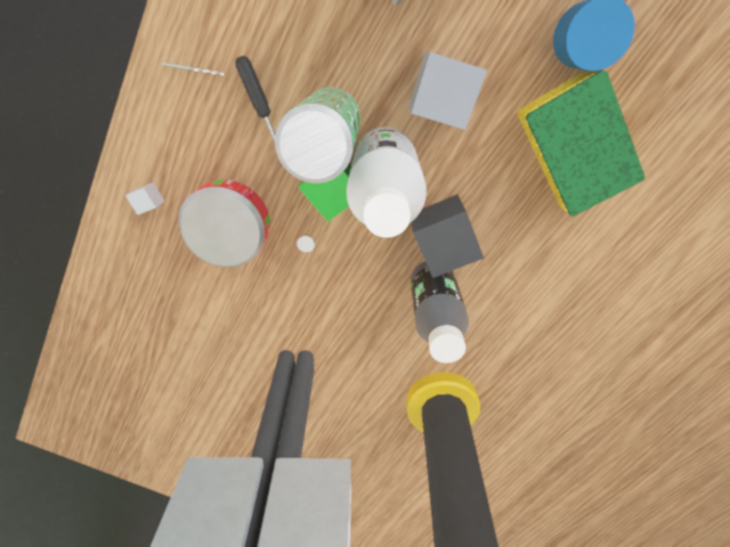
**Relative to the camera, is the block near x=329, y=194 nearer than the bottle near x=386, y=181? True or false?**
False

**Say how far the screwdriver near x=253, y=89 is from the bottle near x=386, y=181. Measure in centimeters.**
17.9 centimeters

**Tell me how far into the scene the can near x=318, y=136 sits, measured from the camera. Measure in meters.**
0.302 meters

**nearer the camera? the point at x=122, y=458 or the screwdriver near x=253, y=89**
The screwdriver near x=253, y=89

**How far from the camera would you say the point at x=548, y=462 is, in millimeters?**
621 millimeters

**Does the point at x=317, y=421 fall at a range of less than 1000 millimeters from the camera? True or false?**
True

